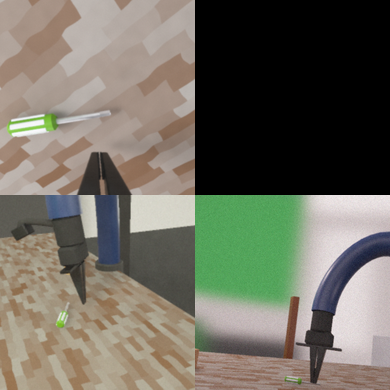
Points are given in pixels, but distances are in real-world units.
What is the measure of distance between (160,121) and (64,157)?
11.1 cm

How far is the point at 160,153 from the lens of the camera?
0.200m

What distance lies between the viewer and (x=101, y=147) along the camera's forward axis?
194 mm

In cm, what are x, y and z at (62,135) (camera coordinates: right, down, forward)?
(-3.7, 4.1, 18.7)

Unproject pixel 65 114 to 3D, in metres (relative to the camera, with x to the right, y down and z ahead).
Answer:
(-0.032, 0.018, 0.178)

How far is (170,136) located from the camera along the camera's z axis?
0.192 meters

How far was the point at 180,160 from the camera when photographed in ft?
0.670

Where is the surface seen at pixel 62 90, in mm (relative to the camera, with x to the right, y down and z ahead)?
(-33, -6, 169)

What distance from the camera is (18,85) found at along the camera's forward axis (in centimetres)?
16.6

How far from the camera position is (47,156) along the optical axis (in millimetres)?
197

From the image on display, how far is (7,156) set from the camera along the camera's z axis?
195 mm

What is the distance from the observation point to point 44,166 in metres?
0.201

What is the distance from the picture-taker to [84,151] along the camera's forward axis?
19.6 cm
